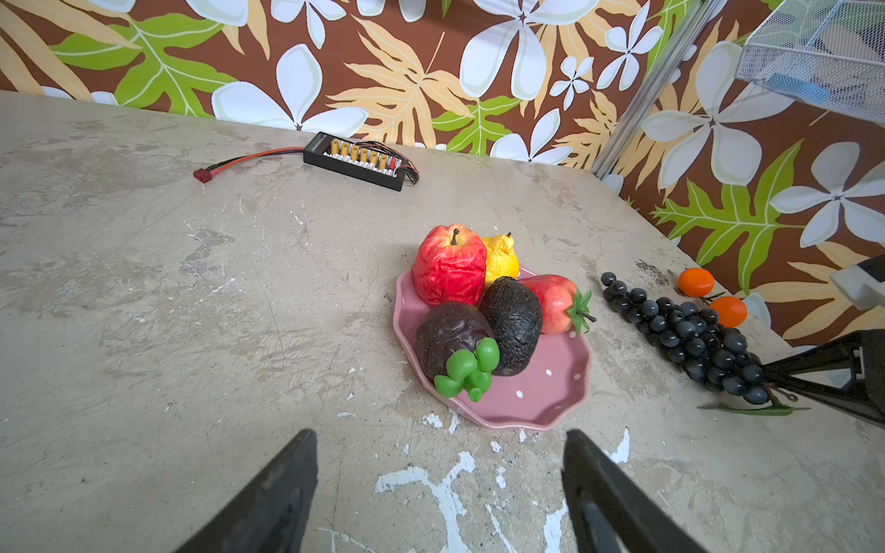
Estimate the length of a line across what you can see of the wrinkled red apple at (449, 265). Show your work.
True span ~ 6.3 cm
Opposite edges: (413, 265), (486, 265)
Span in the image = 486 - 413 = 73 px
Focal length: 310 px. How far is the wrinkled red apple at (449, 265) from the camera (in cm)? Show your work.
Depth = focal length * true span / span in the image = 310 * 6.3 / 73 = 26.8 cm
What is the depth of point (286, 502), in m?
0.076
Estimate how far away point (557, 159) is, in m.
0.772
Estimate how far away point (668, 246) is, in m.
0.603
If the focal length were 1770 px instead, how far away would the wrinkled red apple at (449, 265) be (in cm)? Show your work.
Depth = focal length * true span / span in the image = 1770 * 6.3 / 73 = 152.8 cm
